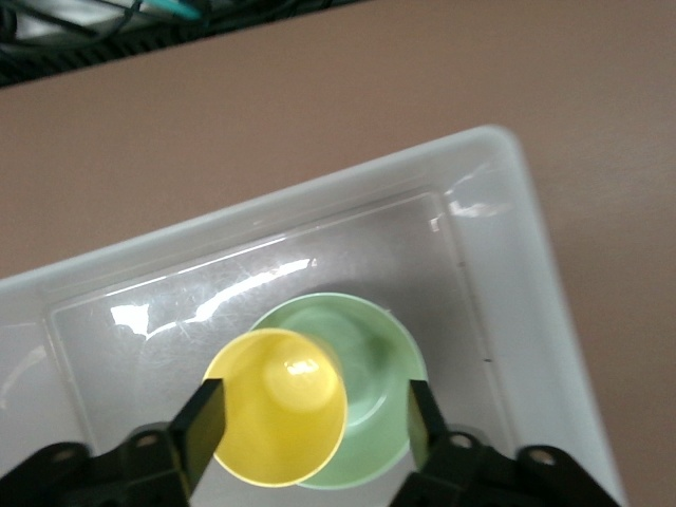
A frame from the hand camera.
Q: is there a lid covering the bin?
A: No, it's open.
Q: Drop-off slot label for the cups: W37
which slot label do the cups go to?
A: The cups go to slot W37.
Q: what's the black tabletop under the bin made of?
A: The surface is brown, not black; material unclear.
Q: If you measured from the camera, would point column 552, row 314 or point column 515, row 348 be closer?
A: point column 552, row 314
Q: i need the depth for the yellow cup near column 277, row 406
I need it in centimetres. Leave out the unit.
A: 28.2
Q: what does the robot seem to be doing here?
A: It seems to be picking up or placing cups in a plastic bin.
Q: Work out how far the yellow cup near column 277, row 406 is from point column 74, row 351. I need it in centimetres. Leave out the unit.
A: 15.1
